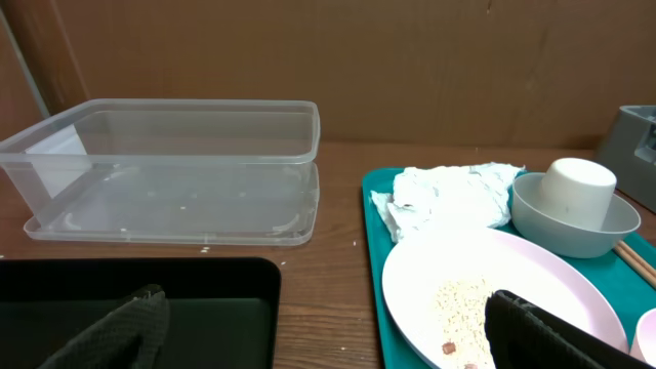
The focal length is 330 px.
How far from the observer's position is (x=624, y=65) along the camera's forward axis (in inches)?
21.18

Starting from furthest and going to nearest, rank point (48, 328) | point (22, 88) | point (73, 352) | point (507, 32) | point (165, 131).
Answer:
point (22, 88) > point (507, 32) > point (165, 131) > point (48, 328) > point (73, 352)

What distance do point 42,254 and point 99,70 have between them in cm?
36.5

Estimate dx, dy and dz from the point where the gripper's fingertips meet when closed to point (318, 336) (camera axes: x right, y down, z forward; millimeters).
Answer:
(-8, 88, 173)

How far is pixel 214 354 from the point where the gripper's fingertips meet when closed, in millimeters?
201

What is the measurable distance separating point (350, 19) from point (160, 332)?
52.0 cm

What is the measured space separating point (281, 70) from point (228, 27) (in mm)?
104

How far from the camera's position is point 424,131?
0.607m

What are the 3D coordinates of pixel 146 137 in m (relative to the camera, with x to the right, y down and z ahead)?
(-0.268, -0.070, 0.485)

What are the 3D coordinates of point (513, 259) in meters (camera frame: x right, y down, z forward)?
(0.182, 0.073, 0.326)

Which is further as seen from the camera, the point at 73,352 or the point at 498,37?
the point at 498,37

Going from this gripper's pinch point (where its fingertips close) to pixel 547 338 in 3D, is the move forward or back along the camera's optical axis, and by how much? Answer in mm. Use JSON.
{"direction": "back", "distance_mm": 25}

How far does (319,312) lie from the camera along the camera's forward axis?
0.948 ft

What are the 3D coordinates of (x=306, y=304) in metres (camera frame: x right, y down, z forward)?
(-0.020, 0.106, 0.295)

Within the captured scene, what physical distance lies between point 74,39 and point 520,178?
0.703 meters

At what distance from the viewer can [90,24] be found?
0.527 meters

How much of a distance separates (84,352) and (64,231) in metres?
0.386

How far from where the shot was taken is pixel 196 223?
365 mm

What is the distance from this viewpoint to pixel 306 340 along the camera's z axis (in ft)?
0.870

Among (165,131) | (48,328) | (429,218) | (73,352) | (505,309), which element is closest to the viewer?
(73,352)

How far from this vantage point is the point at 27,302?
0.285 metres

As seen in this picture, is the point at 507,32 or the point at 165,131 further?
the point at 507,32

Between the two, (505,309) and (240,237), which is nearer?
(505,309)

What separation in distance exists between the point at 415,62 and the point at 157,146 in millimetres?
425

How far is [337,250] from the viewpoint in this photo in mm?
359

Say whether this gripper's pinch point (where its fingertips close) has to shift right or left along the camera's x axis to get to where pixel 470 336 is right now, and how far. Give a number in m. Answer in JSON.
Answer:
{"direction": "right", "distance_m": 0.113}

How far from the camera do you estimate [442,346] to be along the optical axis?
0.253m
